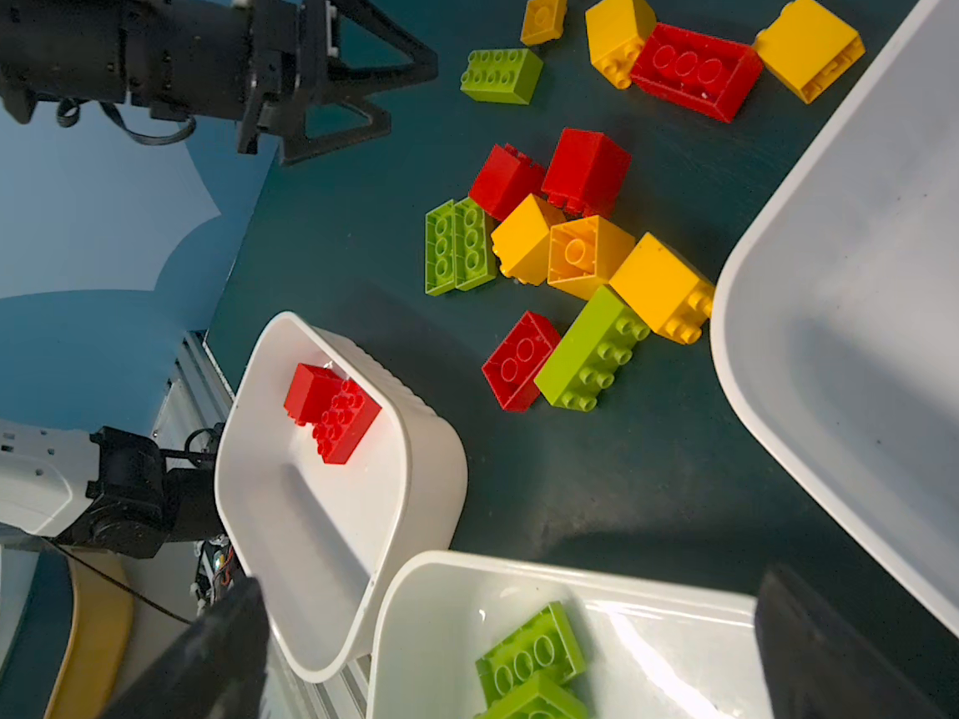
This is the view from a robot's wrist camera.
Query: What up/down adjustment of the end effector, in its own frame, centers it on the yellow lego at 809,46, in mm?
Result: up: 61
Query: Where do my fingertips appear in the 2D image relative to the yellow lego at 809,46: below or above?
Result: below
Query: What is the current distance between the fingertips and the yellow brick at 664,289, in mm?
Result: 196
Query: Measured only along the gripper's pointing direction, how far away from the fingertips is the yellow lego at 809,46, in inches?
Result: 8.6
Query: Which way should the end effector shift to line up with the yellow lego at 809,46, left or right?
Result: right
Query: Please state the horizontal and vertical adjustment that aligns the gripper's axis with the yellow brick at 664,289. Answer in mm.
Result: right: 81 and down: 35
